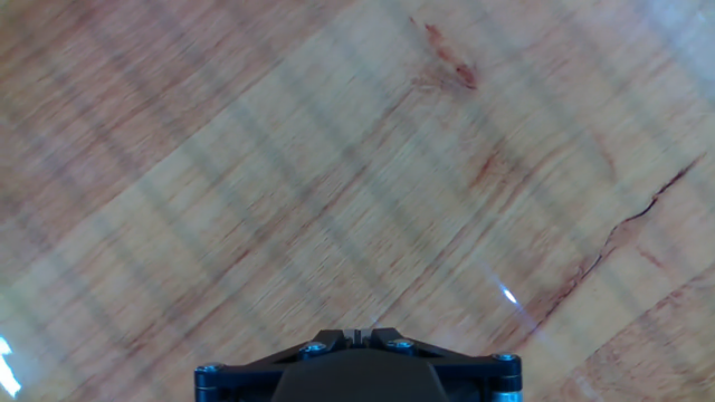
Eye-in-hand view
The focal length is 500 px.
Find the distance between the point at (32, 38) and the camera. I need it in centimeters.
34.0 cm.
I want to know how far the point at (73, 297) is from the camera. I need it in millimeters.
345 mm.
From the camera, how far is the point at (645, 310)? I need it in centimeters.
32.7 cm.
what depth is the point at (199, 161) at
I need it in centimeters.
33.8 cm.
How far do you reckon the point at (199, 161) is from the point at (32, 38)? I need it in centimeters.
14.1 cm.
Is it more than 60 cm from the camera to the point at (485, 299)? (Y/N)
N.
